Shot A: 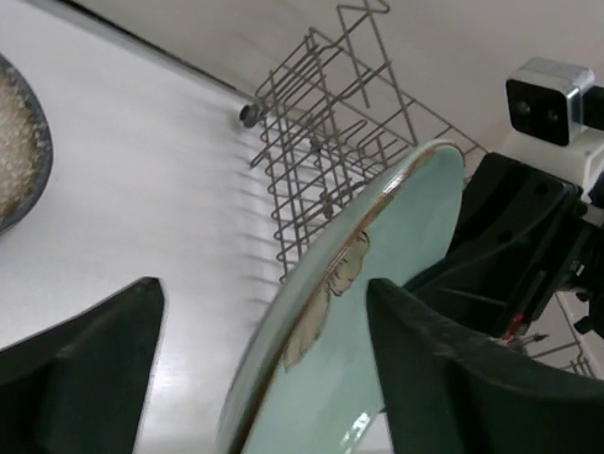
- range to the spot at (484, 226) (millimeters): 286
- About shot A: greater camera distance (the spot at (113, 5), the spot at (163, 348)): spot at (113, 5)
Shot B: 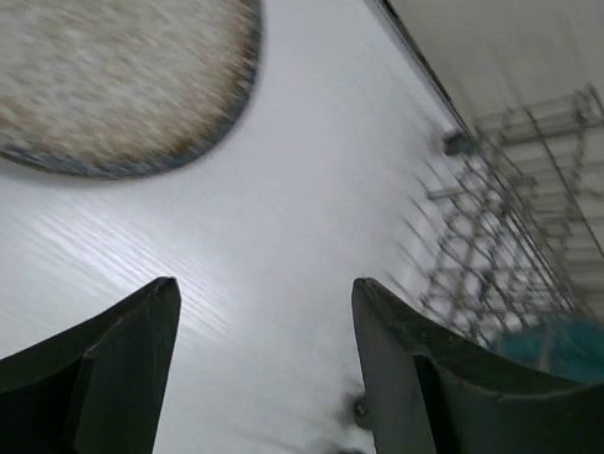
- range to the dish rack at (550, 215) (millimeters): 735
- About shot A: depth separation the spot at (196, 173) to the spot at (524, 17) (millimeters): 191
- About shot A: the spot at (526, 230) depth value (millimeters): 268
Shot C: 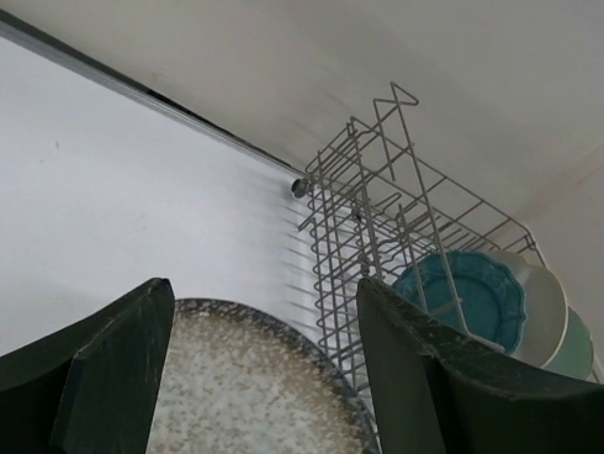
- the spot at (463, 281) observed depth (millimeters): 679
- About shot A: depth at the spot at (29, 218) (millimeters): 405
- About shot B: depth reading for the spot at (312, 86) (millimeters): 445
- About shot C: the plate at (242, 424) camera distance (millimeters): 348
